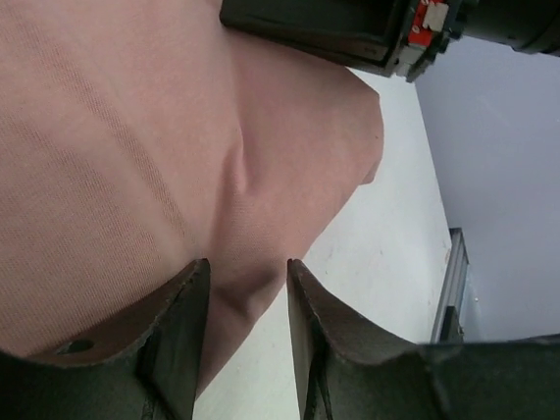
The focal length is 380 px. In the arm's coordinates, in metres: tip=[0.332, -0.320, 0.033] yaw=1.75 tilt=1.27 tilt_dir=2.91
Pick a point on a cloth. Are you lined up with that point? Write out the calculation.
Cloth: pixel (132, 138)
Where the gripper would land if lowered straight down: (217, 268)
Error right in the picture ≈ -0.046 m
Error up in the picture ≈ 0.042 m
Picture right, in the arm's axes = (cos(yaw), sin(yaw)) = (cos(1.75), sin(1.75)) = (-0.178, 0.984)
Picture up, in the arm's axes = (-sin(yaw), cos(yaw)) = (-0.984, -0.178)
Move = error right × picture right + error up × picture up = -0.046 × (-0.178, 0.984) + 0.042 × (-0.984, -0.178) = (-0.033, -0.053) m
Target = tip + move = (0.332, -0.320) + (-0.033, -0.053) = (0.299, -0.373) m
Distance to move = √((-0.033)² + (-0.053)²) = 0.062 m
Lined up (within 0.02 m)? 0.062 ≥ 0.02, so no
